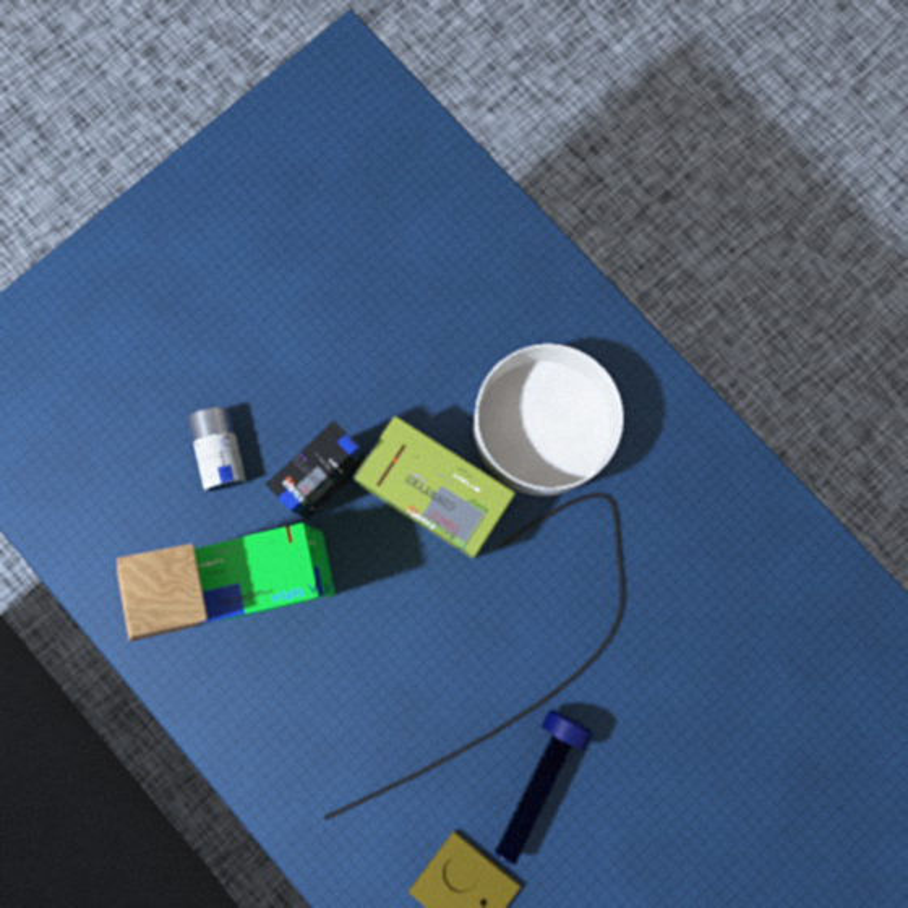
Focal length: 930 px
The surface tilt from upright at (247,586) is 90°.
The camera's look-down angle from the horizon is 82°.
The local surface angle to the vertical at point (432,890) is 90°.
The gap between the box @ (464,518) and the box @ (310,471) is 0.6 centimetres.
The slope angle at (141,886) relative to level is 90°.
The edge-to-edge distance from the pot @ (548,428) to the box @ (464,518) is 0.9 centimetres.
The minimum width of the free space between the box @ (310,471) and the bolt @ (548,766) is 24.0 centimetres.
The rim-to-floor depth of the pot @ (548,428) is 4.9 centimetres.
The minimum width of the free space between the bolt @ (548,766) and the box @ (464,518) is 13.1 centimetres.
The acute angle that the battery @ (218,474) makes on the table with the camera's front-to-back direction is 16°.
